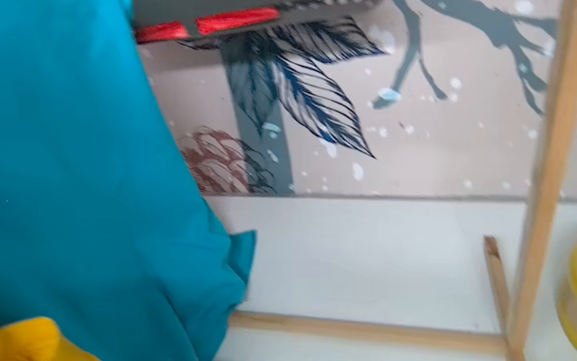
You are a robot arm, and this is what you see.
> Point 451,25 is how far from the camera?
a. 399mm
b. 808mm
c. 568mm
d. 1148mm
c
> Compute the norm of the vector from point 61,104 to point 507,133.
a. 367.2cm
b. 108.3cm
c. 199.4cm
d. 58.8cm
d
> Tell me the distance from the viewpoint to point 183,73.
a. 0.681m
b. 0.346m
a
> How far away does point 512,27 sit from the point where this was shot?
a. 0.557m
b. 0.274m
a
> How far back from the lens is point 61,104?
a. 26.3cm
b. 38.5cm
b
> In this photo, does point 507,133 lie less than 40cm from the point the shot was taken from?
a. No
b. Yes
a
